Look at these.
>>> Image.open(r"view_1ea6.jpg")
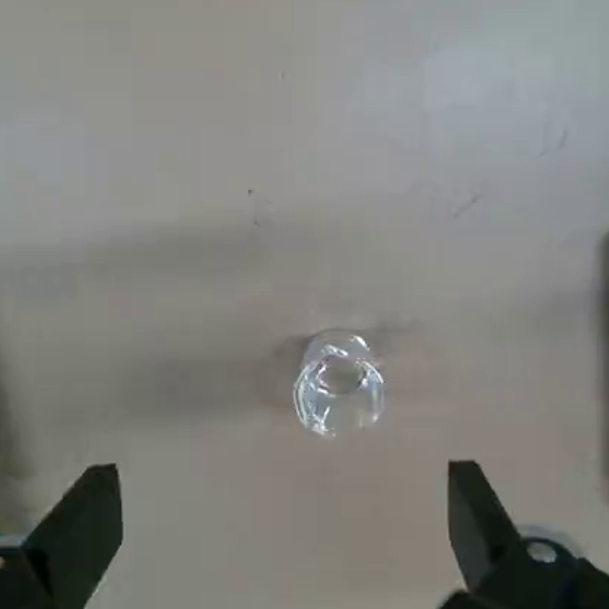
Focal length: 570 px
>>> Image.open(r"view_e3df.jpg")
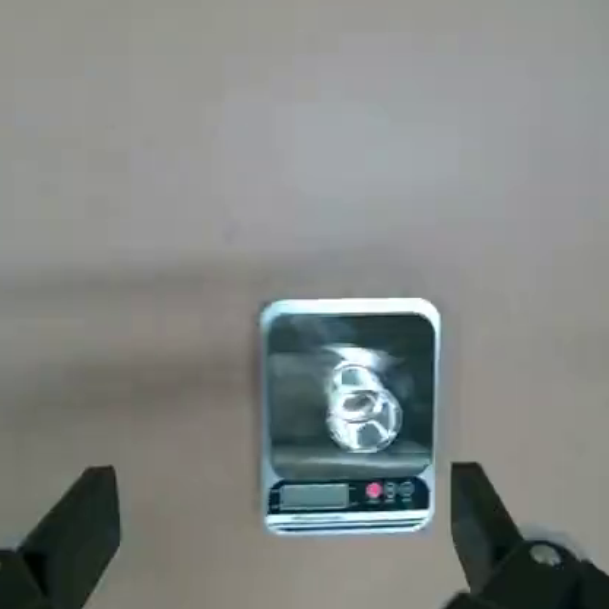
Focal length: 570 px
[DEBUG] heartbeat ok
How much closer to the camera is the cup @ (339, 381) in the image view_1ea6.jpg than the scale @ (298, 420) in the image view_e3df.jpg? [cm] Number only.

10.6

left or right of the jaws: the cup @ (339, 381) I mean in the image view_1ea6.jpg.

right

